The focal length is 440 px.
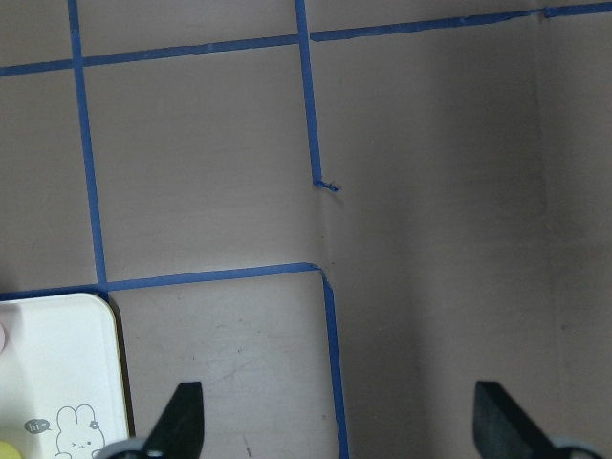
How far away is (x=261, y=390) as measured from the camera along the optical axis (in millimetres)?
475

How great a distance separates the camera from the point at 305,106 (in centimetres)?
46.7

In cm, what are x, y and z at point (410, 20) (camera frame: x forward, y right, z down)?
(46.4, 10.6, -21.9)

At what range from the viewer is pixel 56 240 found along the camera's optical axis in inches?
18.62

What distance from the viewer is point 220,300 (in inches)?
18.63

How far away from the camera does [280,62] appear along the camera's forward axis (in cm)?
46.6

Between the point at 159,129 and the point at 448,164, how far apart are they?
12.13 inches

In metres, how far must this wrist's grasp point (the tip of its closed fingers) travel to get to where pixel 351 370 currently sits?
0.328

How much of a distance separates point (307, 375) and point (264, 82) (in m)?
0.315

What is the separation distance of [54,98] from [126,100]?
78 millimetres

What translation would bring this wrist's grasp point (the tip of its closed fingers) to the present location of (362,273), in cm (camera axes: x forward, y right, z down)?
(31.1, 4.4, -1.1)

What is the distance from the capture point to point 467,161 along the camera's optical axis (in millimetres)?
467

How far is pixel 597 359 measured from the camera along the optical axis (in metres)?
0.472

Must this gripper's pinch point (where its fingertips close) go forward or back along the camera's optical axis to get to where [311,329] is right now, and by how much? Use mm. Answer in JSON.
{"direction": "forward", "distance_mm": 313}

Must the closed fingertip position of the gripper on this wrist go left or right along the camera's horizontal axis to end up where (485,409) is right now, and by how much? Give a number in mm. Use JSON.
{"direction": "right", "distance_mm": 42}

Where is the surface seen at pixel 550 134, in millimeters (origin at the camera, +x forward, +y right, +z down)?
(466, 254, -100)

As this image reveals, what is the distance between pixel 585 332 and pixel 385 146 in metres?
0.292

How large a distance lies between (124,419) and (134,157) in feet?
0.924

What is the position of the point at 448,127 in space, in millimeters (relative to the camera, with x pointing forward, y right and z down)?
(466, 146, -107)

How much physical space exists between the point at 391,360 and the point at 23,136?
461mm

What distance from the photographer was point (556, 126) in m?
0.466

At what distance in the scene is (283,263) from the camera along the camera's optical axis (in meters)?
0.472
